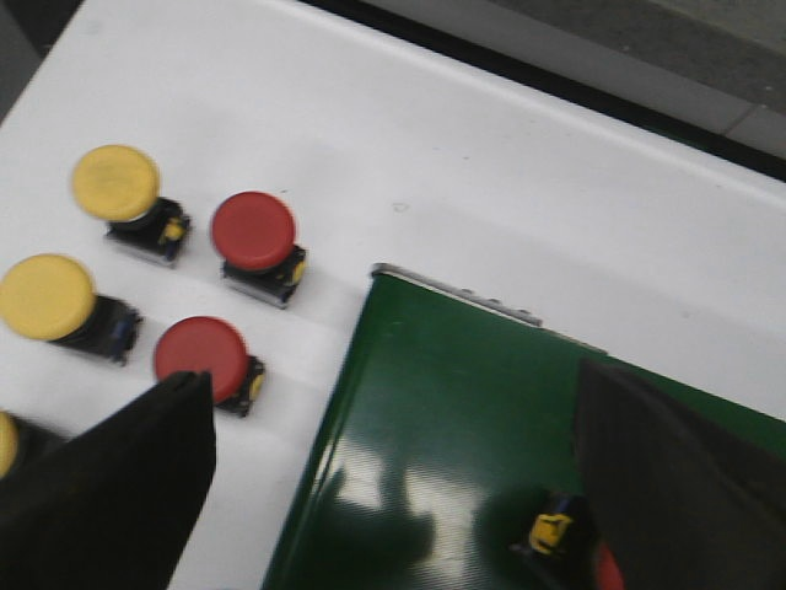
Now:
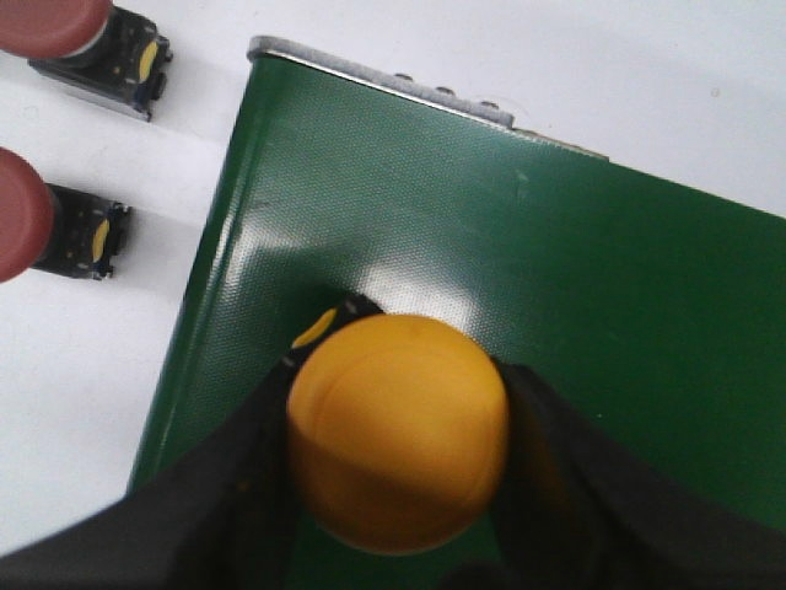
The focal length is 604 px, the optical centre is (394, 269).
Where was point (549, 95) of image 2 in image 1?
[564, 307]
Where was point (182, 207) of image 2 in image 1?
[299, 370]
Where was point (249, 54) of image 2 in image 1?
[371, 273]
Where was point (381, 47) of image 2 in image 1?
[444, 268]
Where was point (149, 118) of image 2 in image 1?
[284, 307]
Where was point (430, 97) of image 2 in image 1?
[488, 305]
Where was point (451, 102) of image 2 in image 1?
[501, 309]
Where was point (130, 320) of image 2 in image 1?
[250, 453]
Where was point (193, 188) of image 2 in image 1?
[307, 358]
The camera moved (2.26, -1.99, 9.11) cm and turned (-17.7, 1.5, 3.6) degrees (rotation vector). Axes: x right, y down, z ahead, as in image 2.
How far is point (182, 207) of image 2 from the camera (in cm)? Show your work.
Match in image 1: (299, 370)
Lens distortion: small
Without the rotation = (299, 370) rotated by (17.7, -1.5, -3.6) degrees = (284, 188)
Disparity in x = 284 - 182 = 102 px
Pixels from centre = 284 - 394 = -110 px
Depth = (focal length × move right - pixels from centre × move ahead) / disparity = (604 × 2.26 - (-110) × 9.11) / 102 = (1365.04 - (-1002.1)) / 102 = 2367.14 / 102 = 23.2 cm
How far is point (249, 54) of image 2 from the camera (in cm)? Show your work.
Match in image 1: (371, 273)
Lens distortion: small
Without the rotation = (371, 273) rotated by (17.7, -1.5, -3.6) degrees = (348, 83)
Disparity in x = 348 - 249 = 99 px
Pixels from centre = 348 - 394 = -46 px
Depth = (focal length × move right - pixels from centre × move ahead) / disparity = (604 × 2.26 - (-46) × 9.11) / 99 = (1365.04 - (-419.06)) / 99 = 1784.1 / 99 = 18.0 cm
